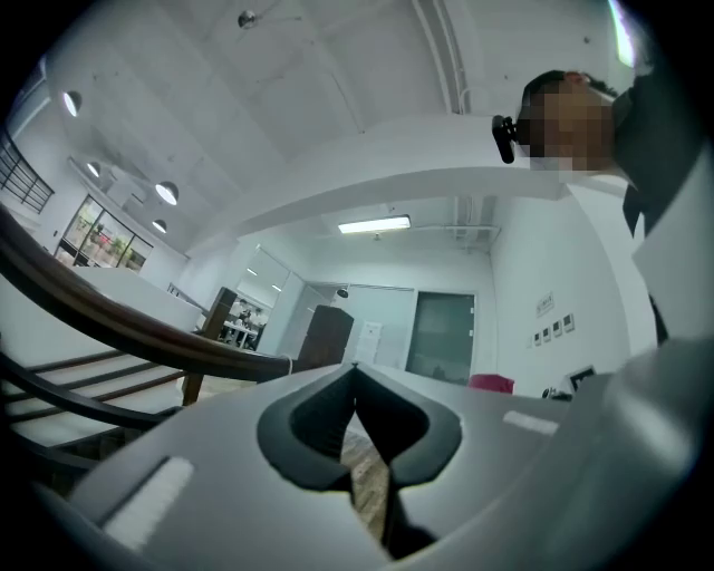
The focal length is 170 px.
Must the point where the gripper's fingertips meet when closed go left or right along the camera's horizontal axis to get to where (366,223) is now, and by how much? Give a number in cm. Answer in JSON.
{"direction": "right", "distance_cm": 16.4}

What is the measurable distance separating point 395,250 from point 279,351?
2836 mm

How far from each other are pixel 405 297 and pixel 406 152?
1.92m

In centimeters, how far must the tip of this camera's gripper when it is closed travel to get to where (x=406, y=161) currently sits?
116.5

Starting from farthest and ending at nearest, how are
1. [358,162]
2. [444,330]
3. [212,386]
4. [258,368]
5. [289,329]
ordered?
[289,329]
[444,330]
[212,386]
[358,162]
[258,368]

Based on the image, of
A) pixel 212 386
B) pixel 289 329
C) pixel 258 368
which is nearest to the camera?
pixel 258 368

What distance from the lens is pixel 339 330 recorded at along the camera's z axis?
25.99 inches

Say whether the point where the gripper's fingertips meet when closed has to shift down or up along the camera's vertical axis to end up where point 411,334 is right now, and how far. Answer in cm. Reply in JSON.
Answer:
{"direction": "down", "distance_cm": 62.3}

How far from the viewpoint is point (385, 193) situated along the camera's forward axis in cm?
97.7

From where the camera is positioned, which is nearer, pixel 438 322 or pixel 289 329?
pixel 438 322

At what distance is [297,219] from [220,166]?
8.788 feet

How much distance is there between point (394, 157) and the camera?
0.96 meters

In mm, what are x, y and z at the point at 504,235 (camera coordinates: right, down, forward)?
(1794, -578, 1557)

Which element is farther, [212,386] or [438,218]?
[438,218]

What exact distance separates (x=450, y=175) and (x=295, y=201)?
1121 mm

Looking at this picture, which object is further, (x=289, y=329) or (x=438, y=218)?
(x=289, y=329)

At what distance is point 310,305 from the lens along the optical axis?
3.15 meters

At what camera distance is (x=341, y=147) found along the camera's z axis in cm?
148.8

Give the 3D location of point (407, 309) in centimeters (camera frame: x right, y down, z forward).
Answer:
(78.4, 36.7, 236.1)

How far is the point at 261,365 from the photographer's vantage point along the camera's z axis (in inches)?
14.87

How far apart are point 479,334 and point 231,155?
4690 millimetres

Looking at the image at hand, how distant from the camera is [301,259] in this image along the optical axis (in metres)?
3.33

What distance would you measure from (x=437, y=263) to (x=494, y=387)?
2591 millimetres

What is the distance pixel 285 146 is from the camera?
2002 millimetres

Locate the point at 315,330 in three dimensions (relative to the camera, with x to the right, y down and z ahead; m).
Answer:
(-0.157, 0.188, 0.657)

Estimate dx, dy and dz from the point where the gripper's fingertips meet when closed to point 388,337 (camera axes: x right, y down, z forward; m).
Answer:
(0.485, 0.698, 2.173)

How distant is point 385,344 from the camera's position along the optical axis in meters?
2.25
